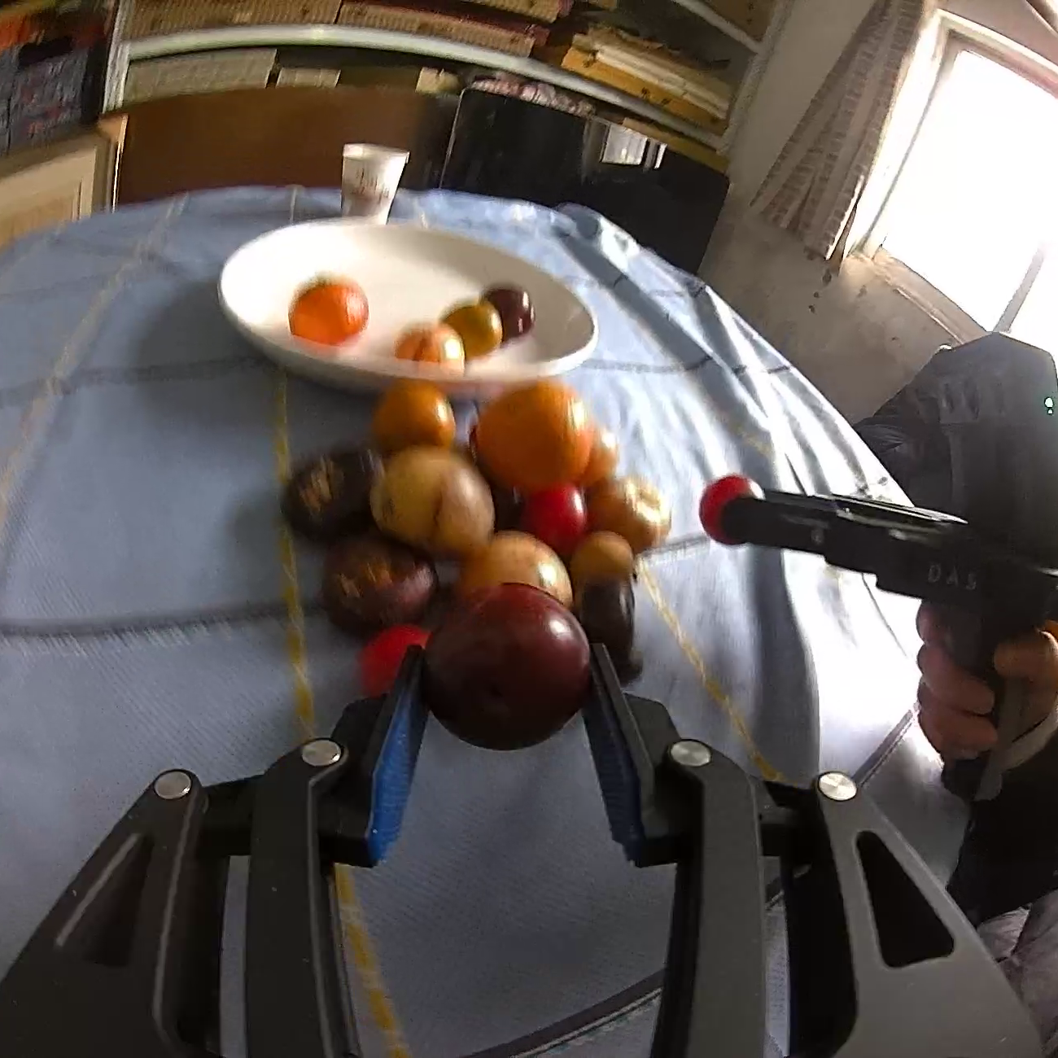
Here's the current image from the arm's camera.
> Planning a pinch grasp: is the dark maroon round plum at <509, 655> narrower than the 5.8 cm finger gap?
yep
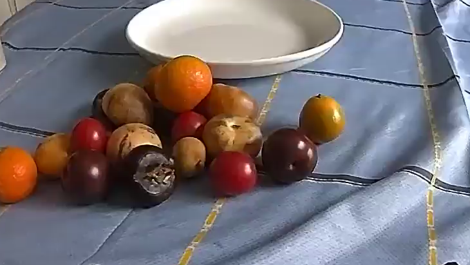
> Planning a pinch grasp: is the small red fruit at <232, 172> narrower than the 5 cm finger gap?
yep
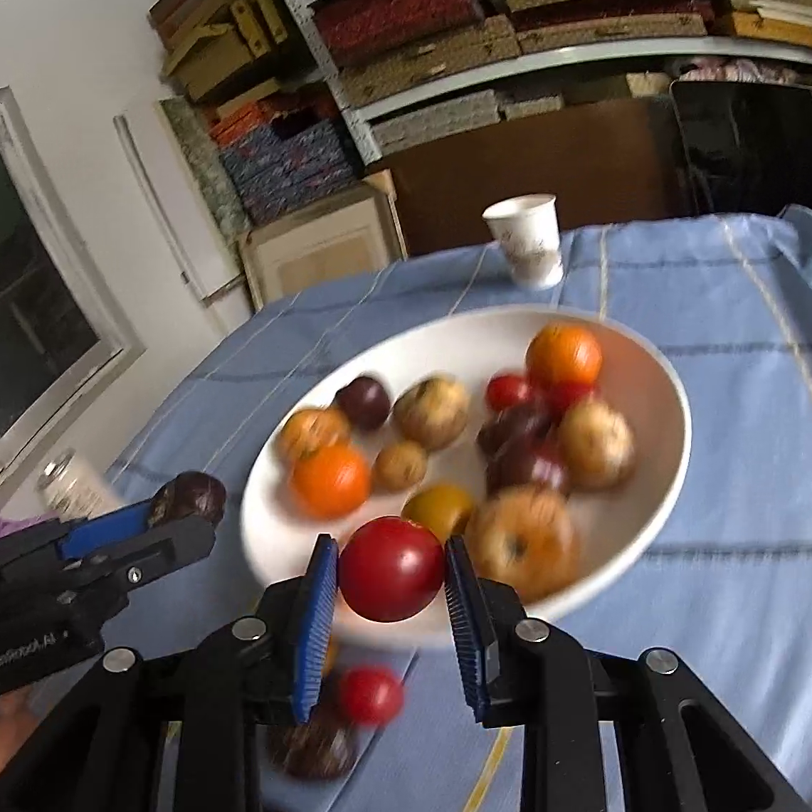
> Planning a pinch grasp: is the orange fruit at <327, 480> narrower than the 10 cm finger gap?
yep
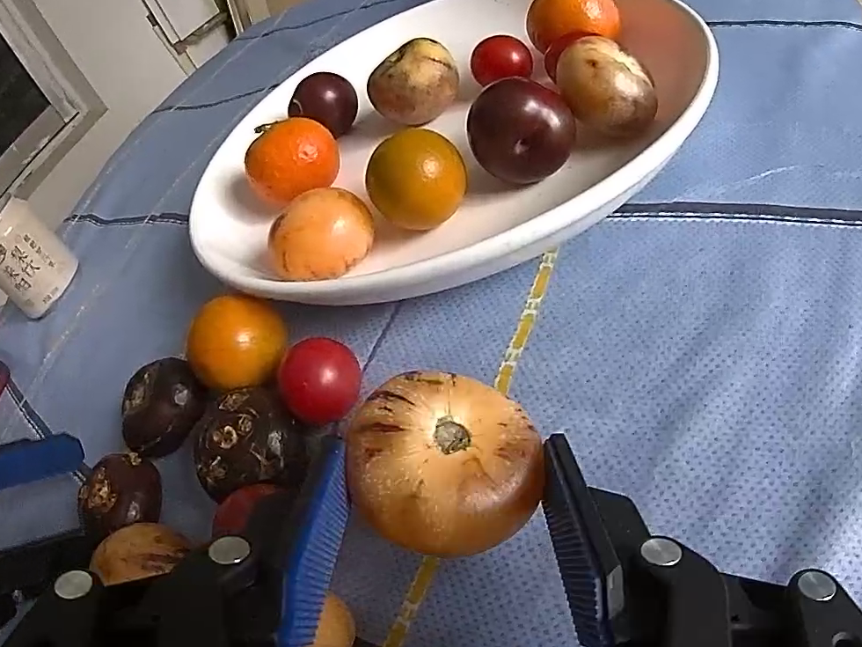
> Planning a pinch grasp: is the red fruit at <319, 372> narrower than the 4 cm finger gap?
yep
